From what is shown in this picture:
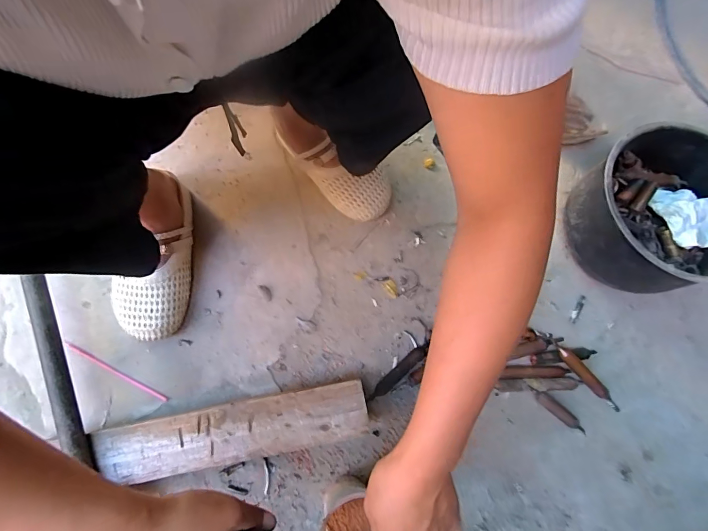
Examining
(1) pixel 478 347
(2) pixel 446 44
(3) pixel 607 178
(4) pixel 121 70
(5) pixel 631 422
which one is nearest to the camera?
(2) pixel 446 44

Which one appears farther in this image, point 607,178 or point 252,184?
point 252,184

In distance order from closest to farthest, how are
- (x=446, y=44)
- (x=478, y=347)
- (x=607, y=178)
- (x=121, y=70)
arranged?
1. (x=446, y=44)
2. (x=121, y=70)
3. (x=478, y=347)
4. (x=607, y=178)

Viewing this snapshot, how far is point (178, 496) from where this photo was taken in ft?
0.977

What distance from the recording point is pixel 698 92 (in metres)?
0.736

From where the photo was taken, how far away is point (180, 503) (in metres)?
0.296

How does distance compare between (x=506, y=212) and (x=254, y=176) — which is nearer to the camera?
(x=506, y=212)

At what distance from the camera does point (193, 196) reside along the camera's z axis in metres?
0.610

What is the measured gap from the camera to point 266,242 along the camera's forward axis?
2.002ft

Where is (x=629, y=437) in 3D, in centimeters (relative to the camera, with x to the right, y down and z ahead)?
(40.7, 25.5, 56.4)

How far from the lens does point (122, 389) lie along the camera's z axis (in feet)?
1.787

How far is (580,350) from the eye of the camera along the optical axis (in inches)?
22.98

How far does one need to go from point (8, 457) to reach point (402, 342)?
455mm

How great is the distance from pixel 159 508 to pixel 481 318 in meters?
0.281

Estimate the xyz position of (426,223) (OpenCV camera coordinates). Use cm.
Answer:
(12.1, -7.1, 64.0)

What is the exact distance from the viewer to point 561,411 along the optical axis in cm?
56.4

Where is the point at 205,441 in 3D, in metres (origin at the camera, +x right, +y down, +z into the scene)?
(-0.189, 0.225, 0.486)

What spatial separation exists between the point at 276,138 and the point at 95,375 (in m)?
0.456

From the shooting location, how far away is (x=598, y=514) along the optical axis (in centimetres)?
53.5

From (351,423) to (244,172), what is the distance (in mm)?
430

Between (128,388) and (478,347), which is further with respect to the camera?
(128,388)

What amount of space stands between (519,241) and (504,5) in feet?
0.468

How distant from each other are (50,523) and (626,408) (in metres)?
0.690
